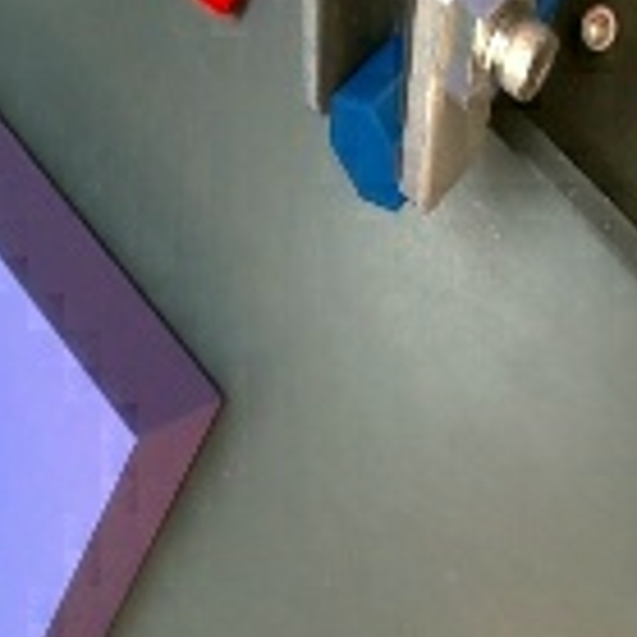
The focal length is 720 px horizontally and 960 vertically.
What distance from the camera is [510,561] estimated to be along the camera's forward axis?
23.1 cm

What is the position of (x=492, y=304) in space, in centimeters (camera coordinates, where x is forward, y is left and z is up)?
(22.6, -5.5, 0.3)

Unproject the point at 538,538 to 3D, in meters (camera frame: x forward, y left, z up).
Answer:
(0.227, -0.069, -0.052)

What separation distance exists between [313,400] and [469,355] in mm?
57

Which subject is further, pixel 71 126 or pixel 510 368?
pixel 71 126

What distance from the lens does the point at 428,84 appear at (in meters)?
0.122

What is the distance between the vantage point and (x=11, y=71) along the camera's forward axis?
0.300 meters

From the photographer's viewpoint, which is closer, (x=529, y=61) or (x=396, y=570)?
(x=529, y=61)

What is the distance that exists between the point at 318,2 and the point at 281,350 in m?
0.133

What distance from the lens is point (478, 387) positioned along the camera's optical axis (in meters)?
0.230

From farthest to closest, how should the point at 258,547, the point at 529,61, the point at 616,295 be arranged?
the point at 258,547, the point at 616,295, the point at 529,61

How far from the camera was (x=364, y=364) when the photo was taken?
24.6 cm

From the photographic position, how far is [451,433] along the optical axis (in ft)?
0.772

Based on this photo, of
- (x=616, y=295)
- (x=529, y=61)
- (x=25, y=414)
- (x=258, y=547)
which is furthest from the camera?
(x=258, y=547)

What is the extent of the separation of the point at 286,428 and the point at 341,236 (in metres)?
0.056

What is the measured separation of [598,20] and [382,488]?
131 millimetres

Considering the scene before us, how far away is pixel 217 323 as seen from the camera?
0.268m

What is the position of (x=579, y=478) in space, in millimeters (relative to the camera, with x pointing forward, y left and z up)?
(220, -80, -37)

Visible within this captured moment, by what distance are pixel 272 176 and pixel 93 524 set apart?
0.105 meters

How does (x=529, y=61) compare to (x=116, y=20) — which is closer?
(x=529, y=61)

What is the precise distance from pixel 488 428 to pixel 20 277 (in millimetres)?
156

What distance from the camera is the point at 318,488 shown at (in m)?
0.257

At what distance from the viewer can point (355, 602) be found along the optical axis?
255 mm
